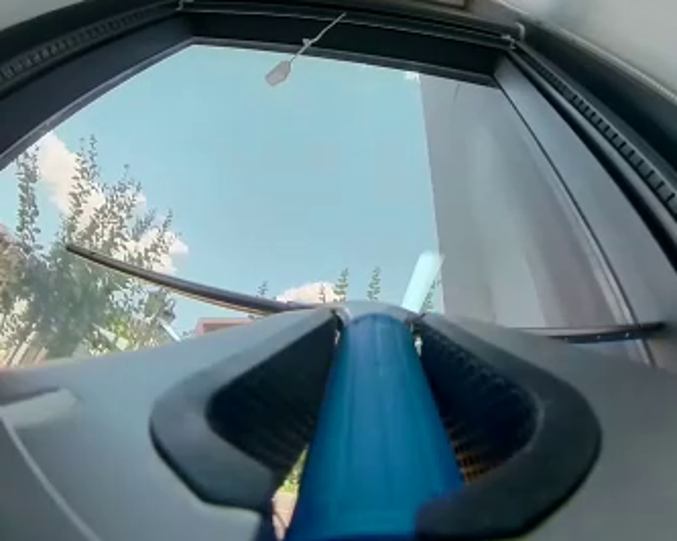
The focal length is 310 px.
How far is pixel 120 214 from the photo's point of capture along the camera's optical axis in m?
2.45

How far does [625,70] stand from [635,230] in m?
0.21

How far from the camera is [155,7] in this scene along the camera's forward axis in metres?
0.38

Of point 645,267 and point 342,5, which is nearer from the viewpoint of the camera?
point 645,267

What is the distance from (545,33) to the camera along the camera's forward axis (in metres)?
0.34

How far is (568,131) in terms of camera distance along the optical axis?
0.836 feet

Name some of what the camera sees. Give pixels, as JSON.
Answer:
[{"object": "blade", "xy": [212, 295]}, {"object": "blue handle", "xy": [368, 436]}]

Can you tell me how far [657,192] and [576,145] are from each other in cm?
11.3

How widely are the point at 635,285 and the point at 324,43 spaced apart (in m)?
0.58

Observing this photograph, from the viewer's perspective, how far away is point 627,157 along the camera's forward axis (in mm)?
185

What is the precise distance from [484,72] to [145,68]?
643 millimetres

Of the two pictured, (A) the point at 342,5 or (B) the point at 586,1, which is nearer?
(B) the point at 586,1

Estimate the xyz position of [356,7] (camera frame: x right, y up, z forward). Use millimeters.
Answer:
(18, 434, 387)

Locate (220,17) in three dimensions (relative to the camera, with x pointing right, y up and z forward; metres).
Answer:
(-0.249, 0.458, 0.441)

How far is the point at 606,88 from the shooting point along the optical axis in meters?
0.23

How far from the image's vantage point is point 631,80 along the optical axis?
19.4cm

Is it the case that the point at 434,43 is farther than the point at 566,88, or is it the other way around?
the point at 434,43

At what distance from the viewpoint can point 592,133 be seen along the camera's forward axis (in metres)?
0.22
